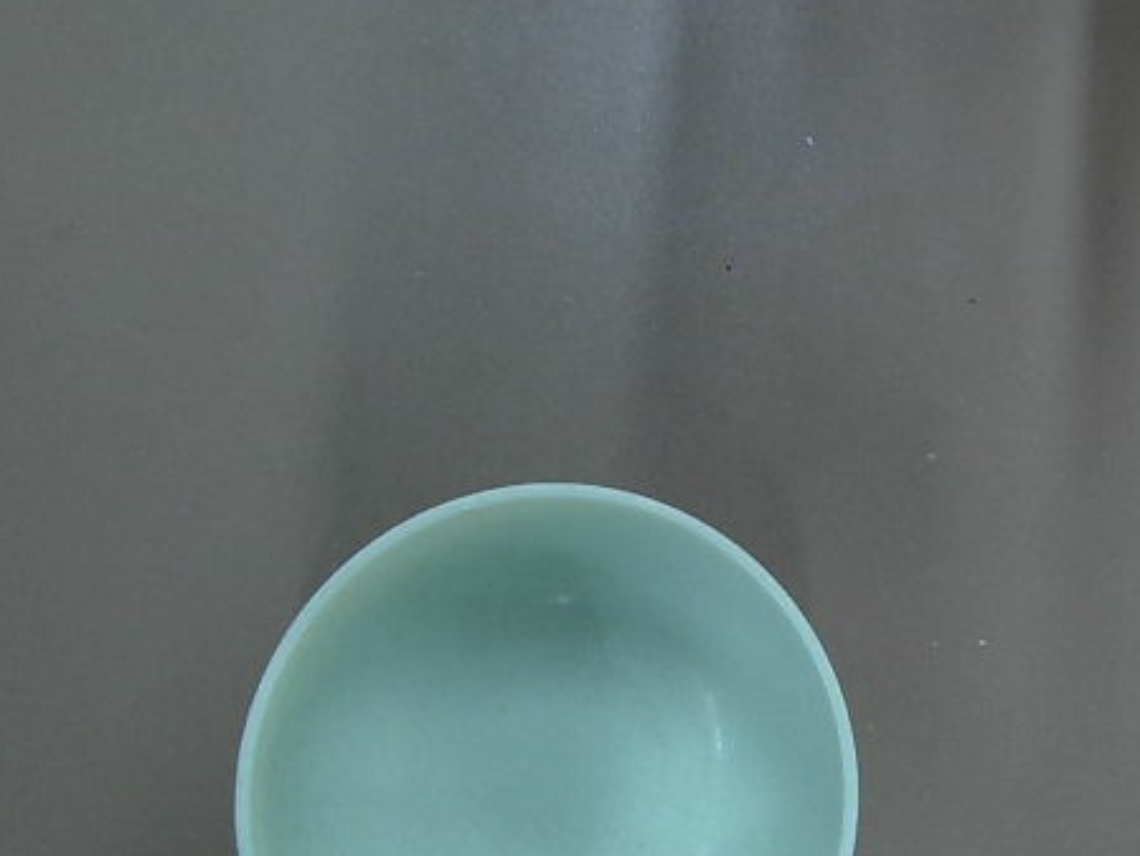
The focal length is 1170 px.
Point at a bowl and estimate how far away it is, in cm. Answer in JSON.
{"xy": [549, 768], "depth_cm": 30.7}
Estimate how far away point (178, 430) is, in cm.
31.6
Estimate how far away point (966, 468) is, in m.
0.33
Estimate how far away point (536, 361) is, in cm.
32.5
